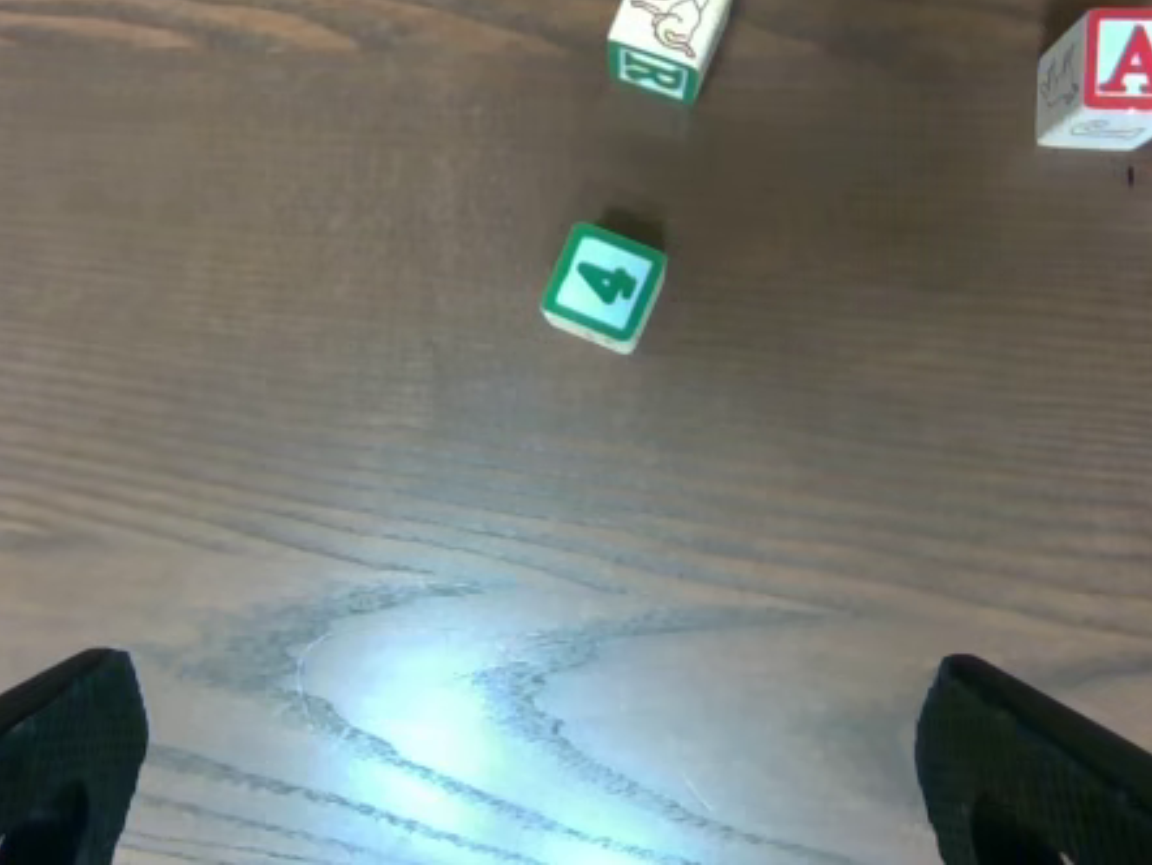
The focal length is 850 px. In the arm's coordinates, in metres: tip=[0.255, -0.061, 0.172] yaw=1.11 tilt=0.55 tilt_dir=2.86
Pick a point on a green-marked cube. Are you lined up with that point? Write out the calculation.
Green-marked cube: at (611, 269)
Where the gripper would land: (581, 545)
Offset right in the image ≈ 0.010 m
Offset up in the image ≈ 0.084 m
Image right, in the arm's axes = (cos(yaw), sin(yaw)) = (cos(1.11), sin(1.11)) = (0.445, 0.896)
Image up, in the arm's axes = (-sin(yaw), cos(yaw)) = (-0.896, 0.445)
Move = offset right × image right + offset up × image up = 0.010 × (0.445, 0.896) + 0.084 × (-0.896, 0.445) = (-0.071, 0.046) m
Target = tip + move = (0.255, -0.061) + (-0.071, 0.046) = (0.184, -0.015) m
Distance to move = √((-0.071)² + 0.046²) = 0.085 m
Lined up (within 0.02 m)? 0.085 ≥ 0.02, so no
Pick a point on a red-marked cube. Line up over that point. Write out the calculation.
Red-marked cube: at (1122, 66)
Where the gripper would land: (581, 545)
Offset right in the image ≈ 0.154 m
Offset up in the image ≈ 0.139 m
Image right, in the arm's axes = (cos(yaw), sin(yaw)) = (cos(1.11), sin(1.11)) = (0.445, 0.896)
Image up, in the arm's axes = (-sin(yaw), cos(yaw)) = (-0.896, 0.445)
Move = offset right × image right + offset up × image up = 0.154 × (0.445, 0.896) + 0.139 × (-0.896, 0.445) = (-0.056, 0.200) m
Target = tip + move = (0.255, -0.061) + (-0.056, 0.200) = (0.199, 0.139) m
Distance to move = √((-0.056)² + 0.200²) = 0.208 m
Already lined up (within 0.02 m)? 0.208 ≥ 0.02, so no
